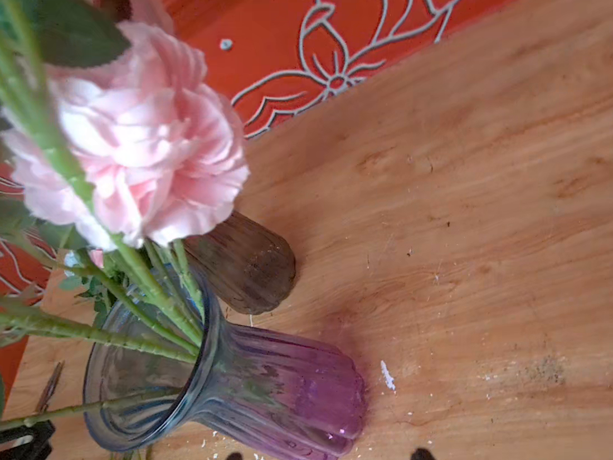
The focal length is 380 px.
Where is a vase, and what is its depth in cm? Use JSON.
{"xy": [272, 387], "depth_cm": 26.0}
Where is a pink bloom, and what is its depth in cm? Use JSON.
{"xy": [150, 127], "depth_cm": 11.2}
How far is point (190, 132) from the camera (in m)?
0.123
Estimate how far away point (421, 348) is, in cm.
36.0
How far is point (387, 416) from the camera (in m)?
0.349
